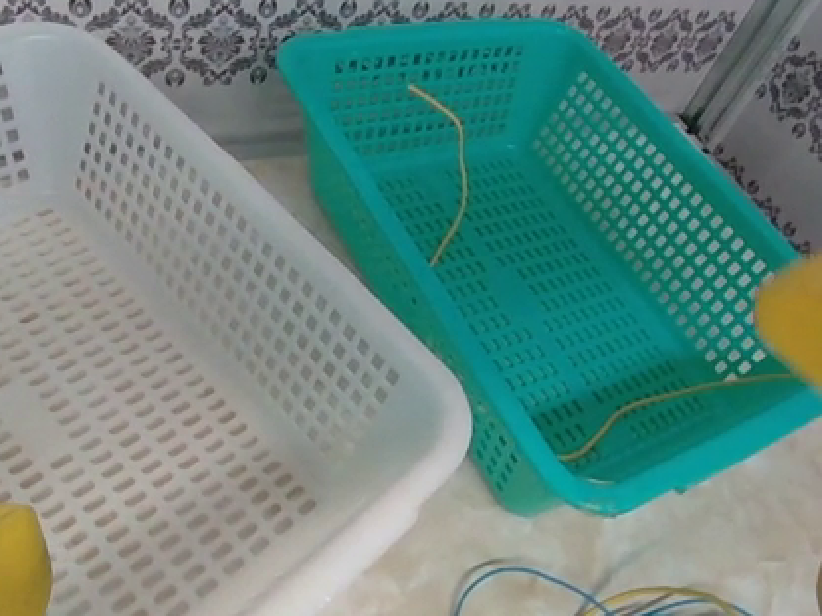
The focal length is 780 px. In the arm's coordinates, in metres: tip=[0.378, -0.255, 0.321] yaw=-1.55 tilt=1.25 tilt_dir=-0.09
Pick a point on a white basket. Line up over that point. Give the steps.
White basket: pixel (244, 280)
Where the gripper would land: below the picture
Gap right in the picture ≈ -0.031 m
Gap up in the picture ≈ 0.244 m
Picture right, in the arm's axes = (cos(yaw), sin(yaw)) = (cos(-1.55), sin(-1.55)) = (0.021, -1.000)
Picture up, in the arm's axes = (-sin(yaw), cos(yaw)) = (1.000, 0.021)
Move = gap right * picture right + gap up * picture up = -0.031 * (0.021, -1.000) + 0.244 * (1.000, 0.021) = (0.243, 0.036) m
New position = tip + move = (0.378, -0.255) + (0.243, 0.036) = (0.621, -0.219) m
Length of the move = sqrt(0.243^2 + 0.036^2) = 0.246 m
Lined up already (within 0.02 m)? 0.246 >= 0.02, so no
